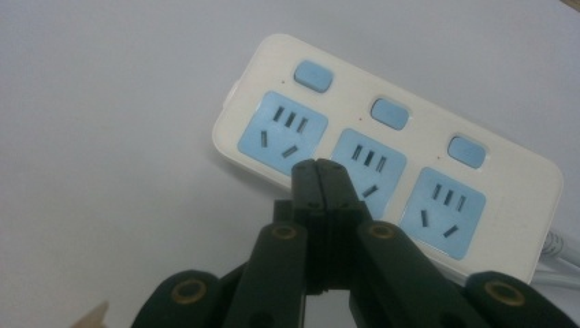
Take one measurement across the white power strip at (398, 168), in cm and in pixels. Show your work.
True span ≈ 16.5 cm
Edges: (234, 86), (542, 240)
Span in pixels = √((542 - 234)² + (240 - 86)²) = 344 px
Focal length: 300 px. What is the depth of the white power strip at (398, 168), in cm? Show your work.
Distance from the camera = focal length × true span / span in pixels = 300 × 16.5 / 344 = 14.4 cm
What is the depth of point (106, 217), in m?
0.162
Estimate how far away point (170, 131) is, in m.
0.171
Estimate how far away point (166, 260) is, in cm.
16.0
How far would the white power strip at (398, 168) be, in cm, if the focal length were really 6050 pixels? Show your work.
Distance from the camera = focal length × true span / span in pixels = 6050 × 16.5 / 344 = 290.2 cm
